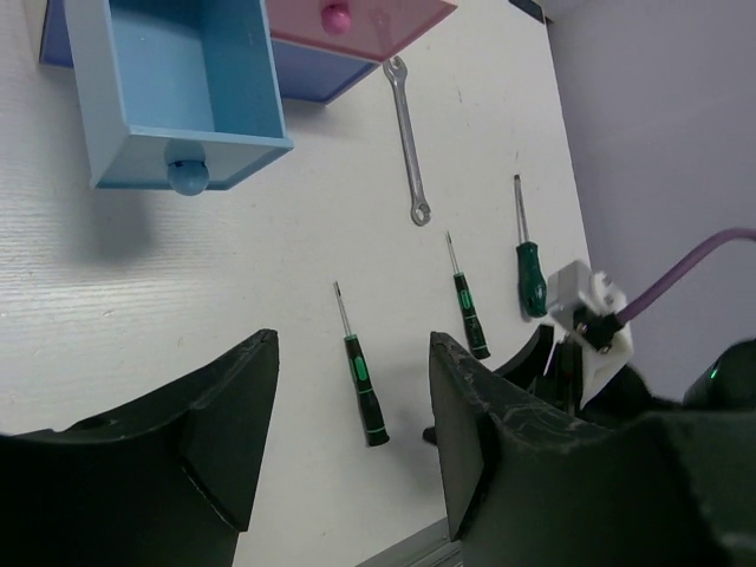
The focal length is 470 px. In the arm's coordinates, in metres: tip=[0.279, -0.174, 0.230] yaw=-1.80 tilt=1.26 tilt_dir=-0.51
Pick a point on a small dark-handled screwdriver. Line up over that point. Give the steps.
Small dark-handled screwdriver: at (376, 434)
Where the gripper would land: (148, 376)
Error right in the image ≈ 0.191 m
Error up in the image ≈ -0.039 m
Image right, in the arm's axes = (cos(yaw), sin(yaw)) = (cos(-1.80), sin(-1.80)) = (-0.227, -0.974)
Image up, in the arm's axes = (-sin(yaw), cos(yaw)) = (0.974, -0.227)
Move = error right × image right + error up × image up = 0.191 × (-0.227, -0.974) + (-0.039) × (0.974, -0.227) = (-0.081, -0.177) m
New position = tip + move = (0.279, -0.174) + (-0.081, -0.177) = (0.198, -0.351) m
Length of the move = √((-0.081)² + (-0.177)²) = 0.195 m
Lined up before the move (within 0.02 m)? 0.195 ≥ 0.02, so no
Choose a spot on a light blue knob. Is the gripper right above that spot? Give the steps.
Light blue knob: at (187, 174)
Where the gripper would land: (148, 376)
Error right in the image ≈ -0.029 m (measured parallel to the ground, though from here the point appears right of the landing spot)
Error up in the image ≈ 0.087 m
Image right, in the arm's axes = (cos(yaw), sin(yaw)) = (cos(-1.80), sin(-1.80)) = (-0.227, -0.974)
Image up, in the arm's axes = (-sin(yaw), cos(yaw)) = (0.974, -0.227)
Move = error right × image right + error up × image up = -0.029 × (-0.227, -0.974) + 0.087 × (0.974, -0.227) = (0.091, 0.008) m
New position = tip + move = (0.279, -0.174) + (0.091, 0.008) = (0.370, -0.166) m
Length of the move = √(0.091² + 0.008²) = 0.091 m
Lined up (within 0.02 m)? 0.091 ≥ 0.02, so no
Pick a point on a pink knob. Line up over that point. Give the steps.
Pink knob: at (337, 23)
Where the gripper would land: (148, 376)
Error right in the image ≈ 0.046 m
Error up in the image ≈ 0.216 m
Image right, in the arm's axes = (cos(yaw), sin(yaw)) = (cos(-1.80), sin(-1.80)) = (-0.227, -0.974)
Image up, in the arm's axes = (-sin(yaw), cos(yaw)) = (0.974, -0.227)
Move = error right × image right + error up × image up = 0.046 × (-0.227, -0.974) + 0.216 × (0.974, -0.227) = (0.200, -0.094) m
New position = tip + move = (0.279, -0.174) + (0.200, -0.094) = (0.479, -0.268) m
Length of the move = √(0.200² + (-0.094)²) = 0.221 m
Lined up before the move (within 0.02 m)? 0.221 ≥ 0.02, so no
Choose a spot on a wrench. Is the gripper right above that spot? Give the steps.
Wrench: at (403, 111)
Where the gripper would land: (148, 376)
Error right in the image ≈ 0.219 m
Error up in the image ≈ 0.295 m
Image right, in the arm's axes = (cos(yaw), sin(yaw)) = (cos(-1.80), sin(-1.80)) = (-0.227, -0.974)
Image up, in the arm's axes = (-sin(yaw), cos(yaw)) = (0.974, -0.227)
Move = error right × image right + error up × image up = 0.219 × (-0.227, -0.974) + 0.295 × (0.974, -0.227) = (0.238, -0.280) m
New position = tip + move = (0.279, -0.174) + (0.238, -0.280) = (0.517, -0.454) m
Length of the move = √(0.238² + (-0.280)²) = 0.367 m
Lined up (within 0.02 m)? 0.367 ≥ 0.02, so no
